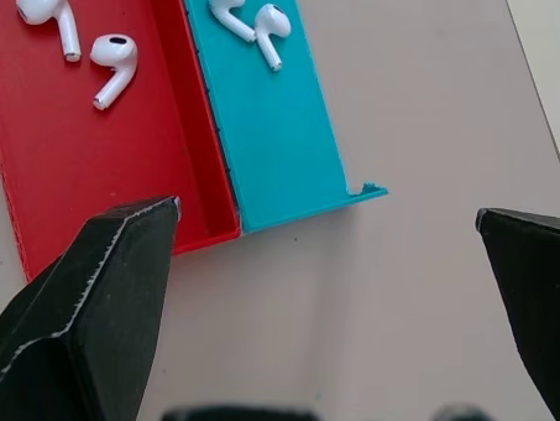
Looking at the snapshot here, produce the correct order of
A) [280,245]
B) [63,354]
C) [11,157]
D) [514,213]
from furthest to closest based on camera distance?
[280,245] > [11,157] > [514,213] > [63,354]

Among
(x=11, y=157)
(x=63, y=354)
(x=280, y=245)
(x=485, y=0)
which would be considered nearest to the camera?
(x=63, y=354)

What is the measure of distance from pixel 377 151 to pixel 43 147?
161 mm

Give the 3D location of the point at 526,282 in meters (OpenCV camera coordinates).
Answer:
(0.043, 0.013, 0.084)

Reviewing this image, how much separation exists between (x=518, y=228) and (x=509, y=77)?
0.287 m

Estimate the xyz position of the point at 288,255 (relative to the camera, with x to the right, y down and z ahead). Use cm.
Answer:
(0.4, 2.0, 22.6)

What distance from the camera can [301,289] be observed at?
226 mm

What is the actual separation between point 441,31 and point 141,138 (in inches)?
8.25

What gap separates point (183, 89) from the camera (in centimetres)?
20.0

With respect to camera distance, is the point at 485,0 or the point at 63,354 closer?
the point at 63,354

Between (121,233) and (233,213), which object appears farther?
(233,213)

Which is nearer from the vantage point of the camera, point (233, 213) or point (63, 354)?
point (63, 354)

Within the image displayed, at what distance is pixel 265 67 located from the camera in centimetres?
23.6

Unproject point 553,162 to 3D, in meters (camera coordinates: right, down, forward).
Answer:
(0.193, -0.034, 0.333)

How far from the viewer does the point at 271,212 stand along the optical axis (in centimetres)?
22.3

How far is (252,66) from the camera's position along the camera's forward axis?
0.233 metres

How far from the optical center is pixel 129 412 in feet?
0.245

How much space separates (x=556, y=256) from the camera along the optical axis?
0.242 feet

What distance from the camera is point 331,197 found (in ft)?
0.784

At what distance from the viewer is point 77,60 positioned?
19.2cm

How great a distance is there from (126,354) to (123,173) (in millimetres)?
135

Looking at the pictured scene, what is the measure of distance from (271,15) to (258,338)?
0.150 meters

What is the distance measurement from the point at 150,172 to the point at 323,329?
0.105 metres
